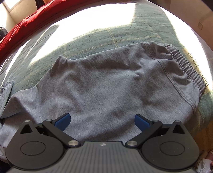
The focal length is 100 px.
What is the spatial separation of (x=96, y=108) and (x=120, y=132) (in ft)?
0.207

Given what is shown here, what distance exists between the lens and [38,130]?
0.242ft

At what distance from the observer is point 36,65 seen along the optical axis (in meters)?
0.305

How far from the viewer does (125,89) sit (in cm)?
18.7

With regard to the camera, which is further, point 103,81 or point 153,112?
point 103,81

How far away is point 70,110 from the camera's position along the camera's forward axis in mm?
199

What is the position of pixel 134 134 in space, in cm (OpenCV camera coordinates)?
(5.4, 7.4, 15.5)

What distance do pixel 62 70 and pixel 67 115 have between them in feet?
0.520

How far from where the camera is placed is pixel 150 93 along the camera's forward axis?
0.171 meters

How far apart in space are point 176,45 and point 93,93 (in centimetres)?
30.0

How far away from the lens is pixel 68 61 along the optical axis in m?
0.240

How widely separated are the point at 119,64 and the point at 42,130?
0.193 meters

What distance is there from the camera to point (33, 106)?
22.7 centimetres

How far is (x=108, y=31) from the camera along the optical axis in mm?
293

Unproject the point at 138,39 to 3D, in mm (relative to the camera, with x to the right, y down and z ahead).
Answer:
(105, -155, 254)

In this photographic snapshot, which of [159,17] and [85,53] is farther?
[159,17]

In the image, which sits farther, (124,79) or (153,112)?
(124,79)
